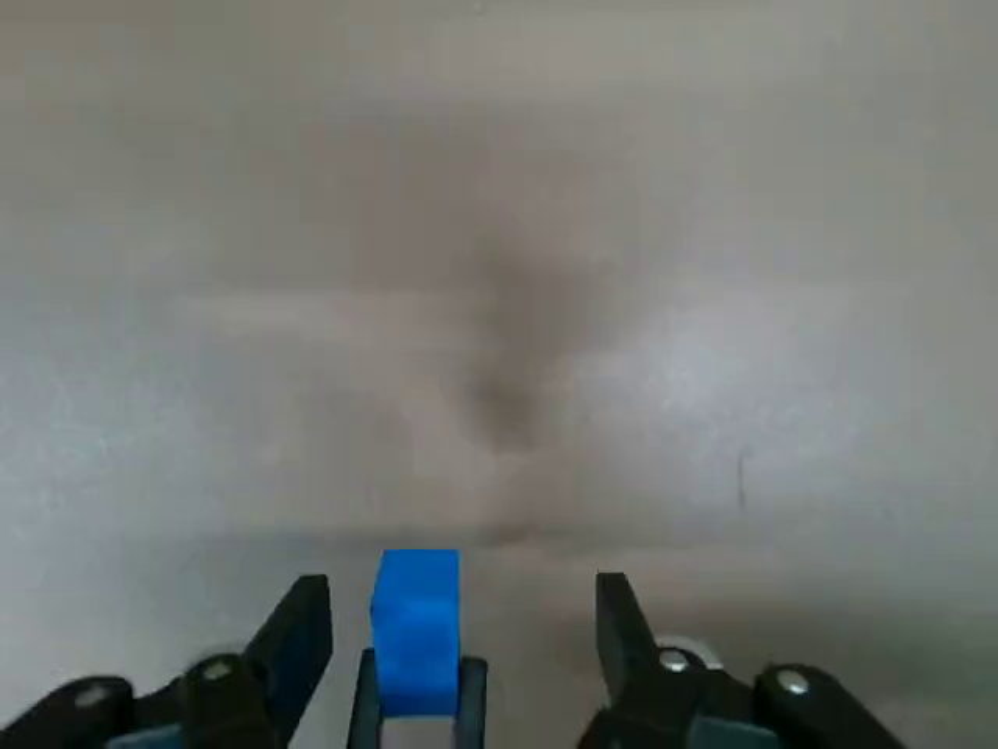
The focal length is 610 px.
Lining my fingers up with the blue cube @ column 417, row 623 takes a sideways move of 0.4 inches left.
